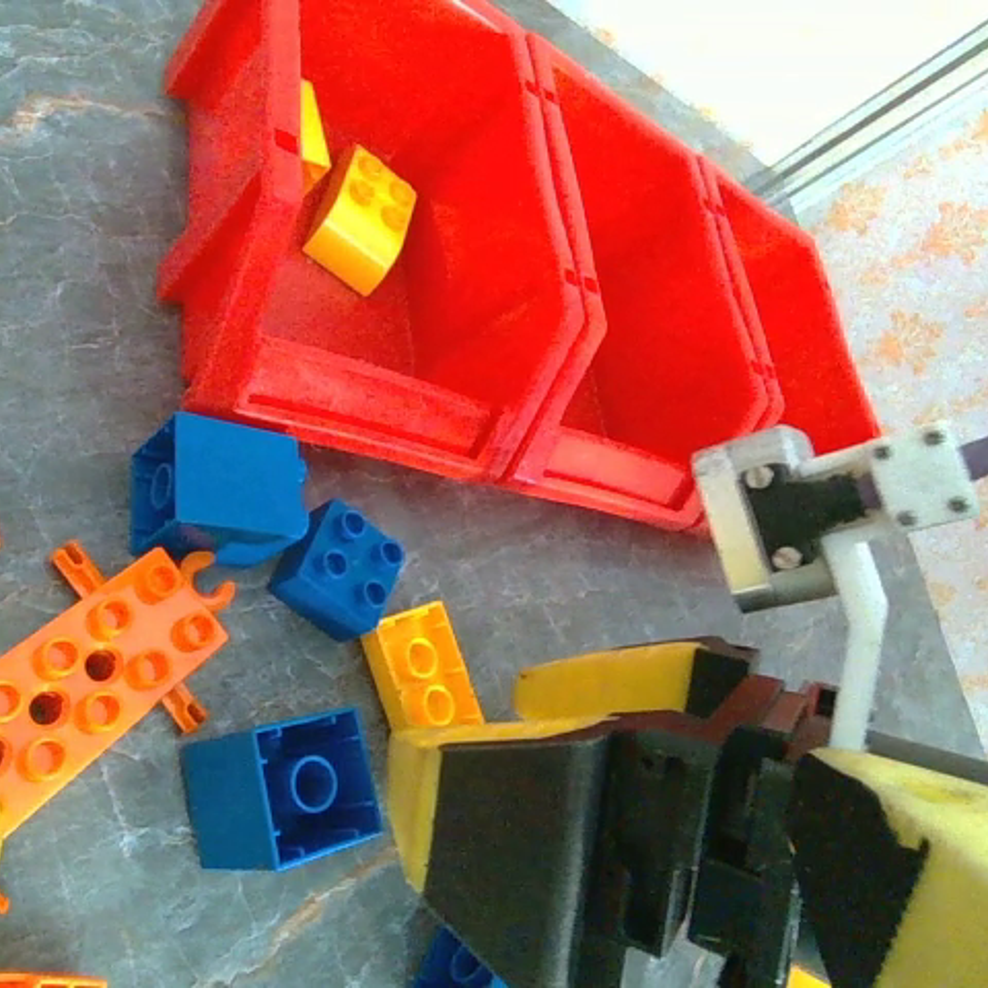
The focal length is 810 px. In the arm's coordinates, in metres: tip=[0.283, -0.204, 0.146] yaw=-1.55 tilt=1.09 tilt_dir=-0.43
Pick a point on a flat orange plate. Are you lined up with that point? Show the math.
Flat orange plate: pixel (58, 690)
Spot straight below the gripper: (25, 847)
Gap right in the image ≈ -0.003 m
Gap up in the image ≈ 0.033 m
Image right, in the arm's axes = (cos(yaw), sin(yaw)) = (cos(-1.55), sin(-1.55)) = (0.021, -1.000)
Image up, in the arm's axes = (-sin(yaw), cos(yaw)) = (1.000, 0.021)
Move = gap right × image right + gap up × image up = -0.003 × (0.021, -1.000) + 0.033 × (1.000, 0.021) = (0.033, 0.004) m
Target = tip + move = (0.283, -0.204) + (0.033, 0.004) = (0.316, -0.200) m
Distance to move = √(0.033² + 0.004²) = 0.033 m
Lined up (within 0.02 m)? 0.033 ≥ 0.02, so no
